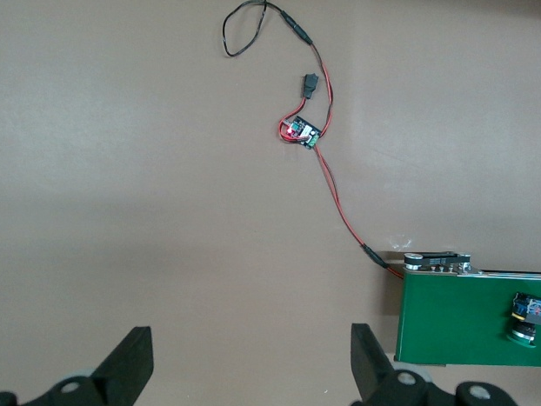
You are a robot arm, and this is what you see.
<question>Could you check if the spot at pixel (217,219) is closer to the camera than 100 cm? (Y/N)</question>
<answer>Y.</answer>
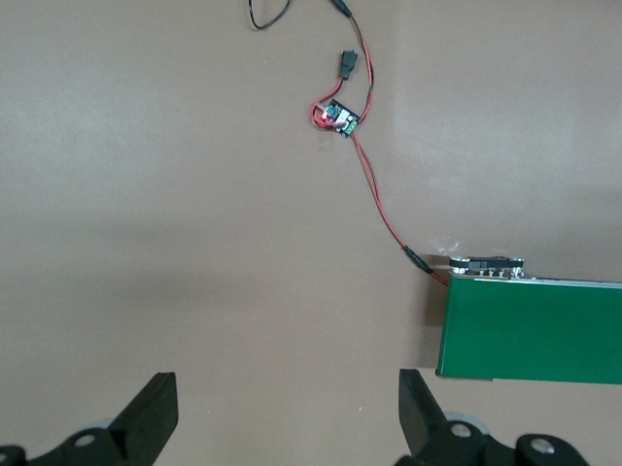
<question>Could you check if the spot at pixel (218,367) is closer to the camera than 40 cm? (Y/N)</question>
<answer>N.</answer>
